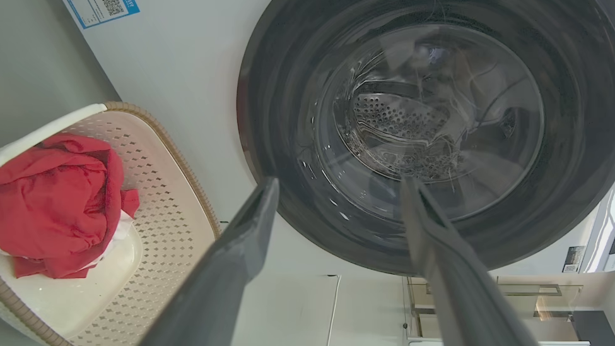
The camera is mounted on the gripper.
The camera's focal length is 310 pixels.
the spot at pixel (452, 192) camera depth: 43.6 cm
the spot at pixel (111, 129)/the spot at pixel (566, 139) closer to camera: the spot at pixel (566, 139)
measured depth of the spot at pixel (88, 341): 40.7 cm
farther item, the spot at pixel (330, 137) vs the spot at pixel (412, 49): the spot at pixel (330, 137)
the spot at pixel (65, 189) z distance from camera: 33.7 cm
